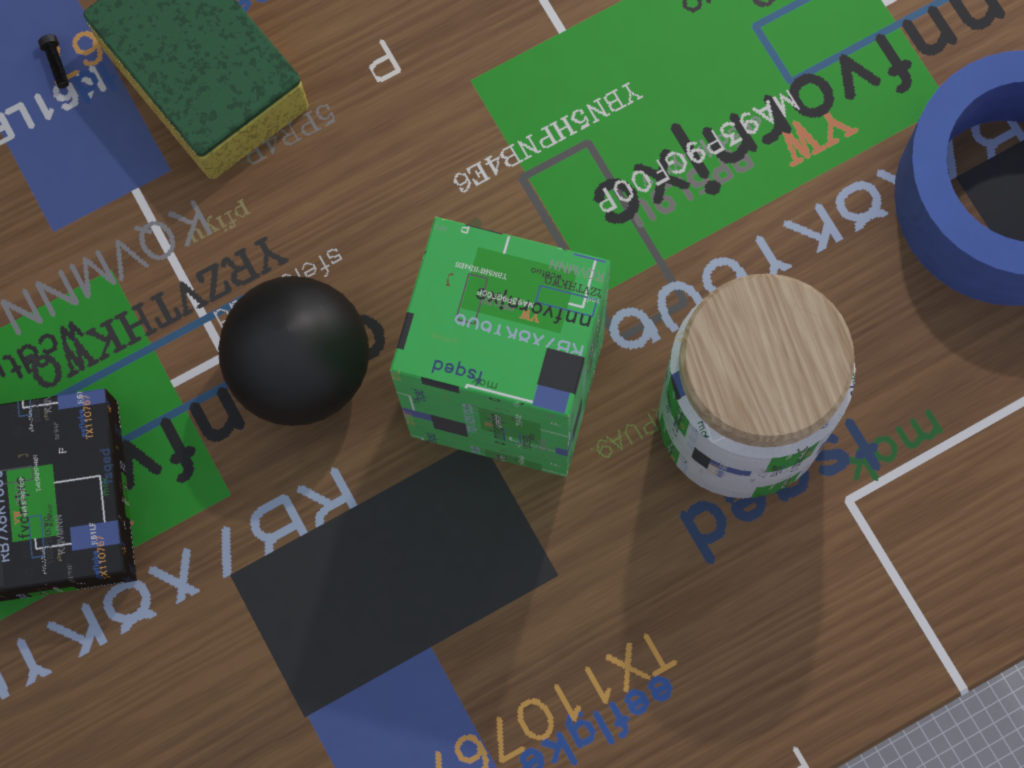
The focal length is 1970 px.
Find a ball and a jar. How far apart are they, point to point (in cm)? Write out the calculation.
Ball: pixel (293, 350), depth ≈ 84.1 cm
Jar: pixel (755, 385), depth ≈ 78.3 cm
Difference in the image plane ≈ 19.1 cm
Depth difference = 84.1 − 78.3 = 5.8 cm
Straight-line distance = √(difference in the image plane² + depth difference²) = √(19.1² + 5.8²) = 20.0 cm
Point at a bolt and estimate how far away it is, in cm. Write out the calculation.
Location: (54, 59)
Edges: (45, 35), (63, 87)
Apparent span = √((63 − 45)² + (87 − 35)²) = 55 px
Physical span ≈ 2.7 cm
Distance from the camera = focal length × physical span ÷ apparent span = 1970 × 2.7 ÷ 55 = 96.7 cm
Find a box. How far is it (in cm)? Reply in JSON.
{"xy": [501, 345], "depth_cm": 77.9}
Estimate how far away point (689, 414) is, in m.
0.80
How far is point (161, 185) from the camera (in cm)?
93.0
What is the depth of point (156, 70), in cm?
90.4
